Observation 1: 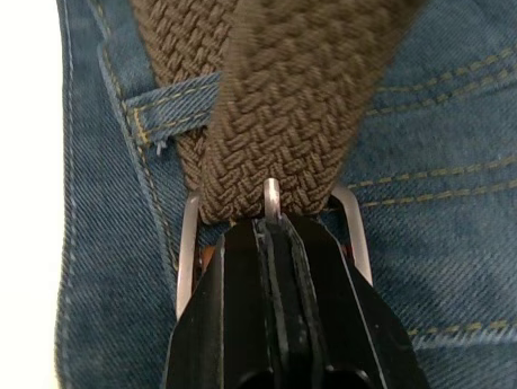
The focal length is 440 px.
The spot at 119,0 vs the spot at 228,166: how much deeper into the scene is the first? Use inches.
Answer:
1.7 inches
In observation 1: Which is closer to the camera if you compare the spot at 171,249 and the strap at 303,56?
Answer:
the strap at 303,56
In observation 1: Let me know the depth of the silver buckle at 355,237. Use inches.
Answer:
3.5 inches
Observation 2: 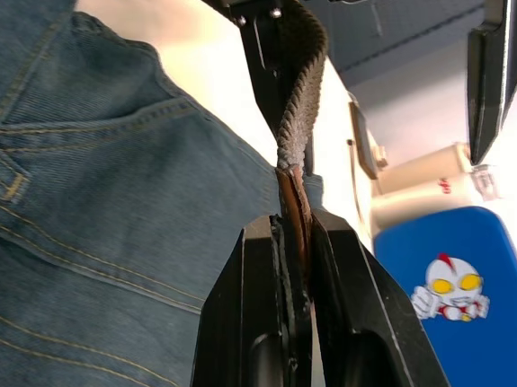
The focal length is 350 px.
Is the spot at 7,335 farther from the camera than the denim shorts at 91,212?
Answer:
no
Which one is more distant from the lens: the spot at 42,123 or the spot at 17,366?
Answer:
the spot at 42,123
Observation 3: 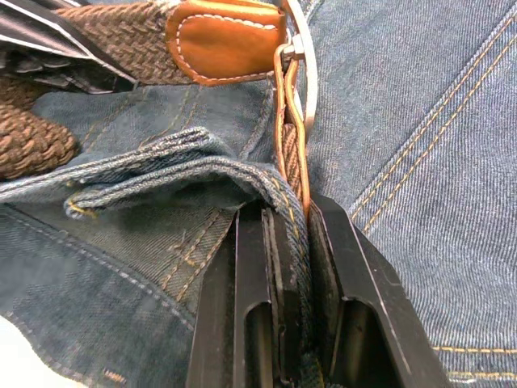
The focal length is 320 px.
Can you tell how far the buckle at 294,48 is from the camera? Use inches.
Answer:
3.6 inches
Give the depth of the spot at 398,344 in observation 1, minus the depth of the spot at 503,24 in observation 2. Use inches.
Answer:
-2.1 inches
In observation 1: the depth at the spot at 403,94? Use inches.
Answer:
4.3 inches
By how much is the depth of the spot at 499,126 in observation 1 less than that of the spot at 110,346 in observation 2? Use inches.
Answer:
2.6 inches
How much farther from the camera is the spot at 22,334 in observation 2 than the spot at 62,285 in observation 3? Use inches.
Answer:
1.2 inches
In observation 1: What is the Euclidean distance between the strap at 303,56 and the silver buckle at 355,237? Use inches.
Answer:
1.4 inches
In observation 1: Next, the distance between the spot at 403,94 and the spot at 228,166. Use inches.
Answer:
2.0 inches
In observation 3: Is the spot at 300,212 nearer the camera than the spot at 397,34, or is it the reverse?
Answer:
the spot at 300,212
